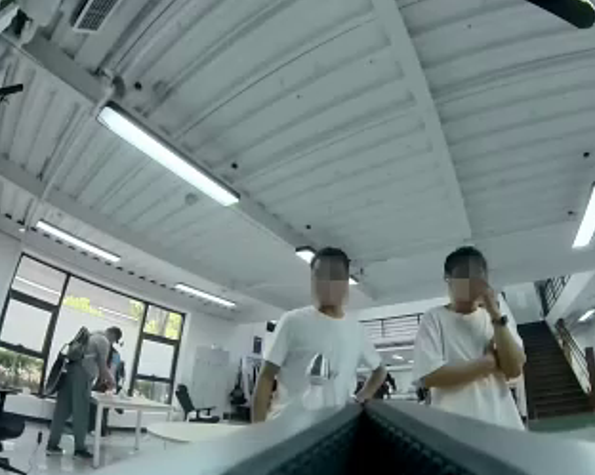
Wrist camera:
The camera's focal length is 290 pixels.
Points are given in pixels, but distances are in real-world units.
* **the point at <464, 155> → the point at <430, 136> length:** 0.57 m
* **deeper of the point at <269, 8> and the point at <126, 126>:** The point at <126, 126>
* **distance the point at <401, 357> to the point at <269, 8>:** 4.83 m
